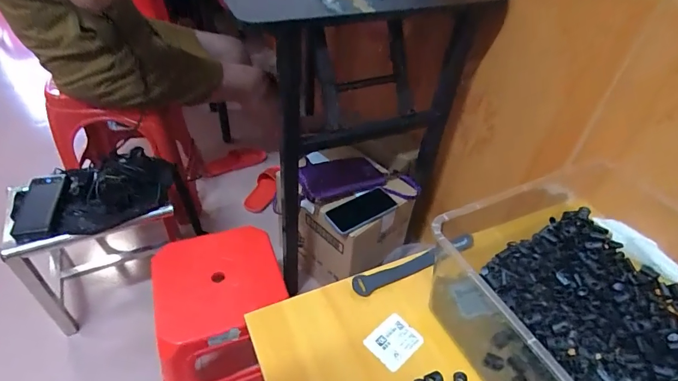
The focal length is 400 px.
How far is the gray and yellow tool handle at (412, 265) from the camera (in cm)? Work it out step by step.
Endpoints: (353, 289), (473, 243)
Real size ≈ 17.9 cm
Apparent size = √((473 - 353)² + (289 - 243)²) = 129 px
Depth = focal length · real size / apparent size = 400 · 17.9 / 129 = 55.5 cm
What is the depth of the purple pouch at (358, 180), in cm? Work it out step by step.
Endpoints: (301, 190), (413, 180)
Real size ≈ 27.9 cm
Apparent size = √((413 - 301)² + (190 - 180)²) = 112 px
Depth = focal length · real size / apparent size = 400 · 27.9 / 112 = 99.6 cm
